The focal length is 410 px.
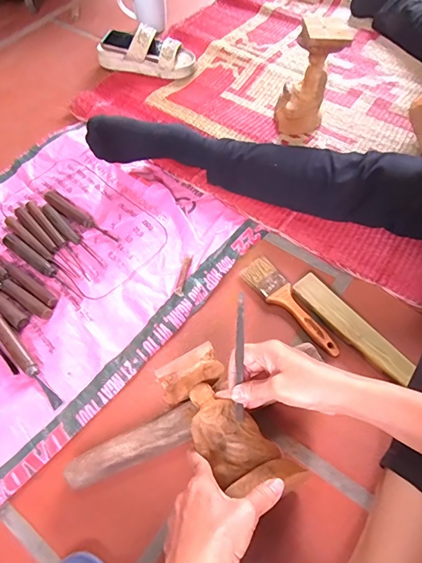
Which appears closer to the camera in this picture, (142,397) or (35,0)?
(142,397)

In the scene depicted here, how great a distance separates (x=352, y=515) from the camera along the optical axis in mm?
457

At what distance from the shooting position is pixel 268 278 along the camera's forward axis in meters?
0.610

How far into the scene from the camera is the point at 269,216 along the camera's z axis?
2.218 feet

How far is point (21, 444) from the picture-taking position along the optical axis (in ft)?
1.658

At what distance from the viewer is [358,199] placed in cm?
60.9

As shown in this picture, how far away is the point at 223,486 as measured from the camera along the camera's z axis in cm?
40.4

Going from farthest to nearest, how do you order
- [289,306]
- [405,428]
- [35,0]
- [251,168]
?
[35,0], [251,168], [289,306], [405,428]

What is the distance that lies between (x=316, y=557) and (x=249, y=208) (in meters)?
0.490

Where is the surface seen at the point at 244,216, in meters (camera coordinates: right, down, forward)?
(0.056, -0.108, 0.681)

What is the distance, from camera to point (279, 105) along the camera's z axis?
0.795 m

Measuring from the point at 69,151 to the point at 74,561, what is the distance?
25.99 inches

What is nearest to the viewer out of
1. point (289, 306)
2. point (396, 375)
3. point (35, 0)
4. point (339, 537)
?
point (339, 537)

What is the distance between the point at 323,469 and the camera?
48.4 cm

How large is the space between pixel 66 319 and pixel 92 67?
24.63 inches

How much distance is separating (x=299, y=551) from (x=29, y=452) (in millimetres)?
334

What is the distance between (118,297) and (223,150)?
0.295 metres

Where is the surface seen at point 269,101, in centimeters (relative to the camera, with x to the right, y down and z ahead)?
(12.3, -37.5, 85.0)

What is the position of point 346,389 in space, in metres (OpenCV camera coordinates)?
(0.128, 0.102, 0.387)

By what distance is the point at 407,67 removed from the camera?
0.877 metres

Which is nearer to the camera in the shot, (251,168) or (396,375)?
(396,375)

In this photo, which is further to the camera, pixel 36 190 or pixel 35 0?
pixel 35 0

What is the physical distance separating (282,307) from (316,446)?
19.0cm
